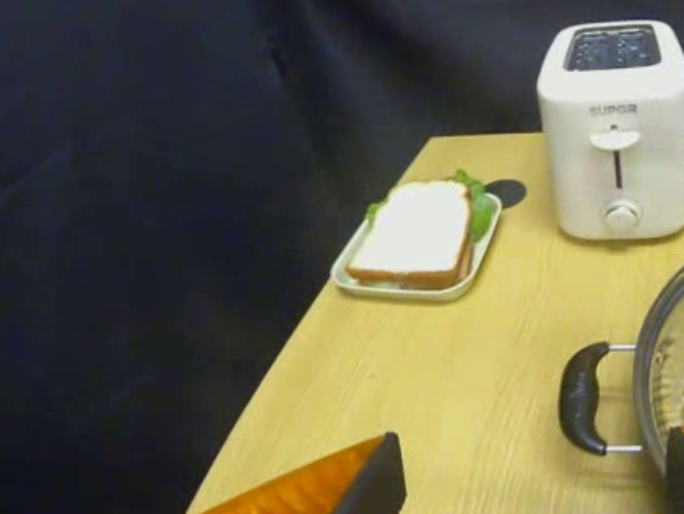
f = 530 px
[request] Find the distance between the white toaster at [616, 129] and the tabletop at [416, 347]. [inches] Use a full sentence.
[reply] The vector from the white toaster at [616, 129] to the tabletop at [416, 347] has a length of 10 inches.
[request] Need depth of the sandwich at [416, 236] from the camera. [inches] Use a full sentence.
[reply] The distance between the lens and the sandwich at [416, 236] is 18 inches.
[request] For the tabletop at [416, 347] and the white toaster at [616, 129], which is farther from the camera? Use a full sentence.
[reply] Of the tabletop at [416, 347] and the white toaster at [616, 129], the one sitting further away is the tabletop.
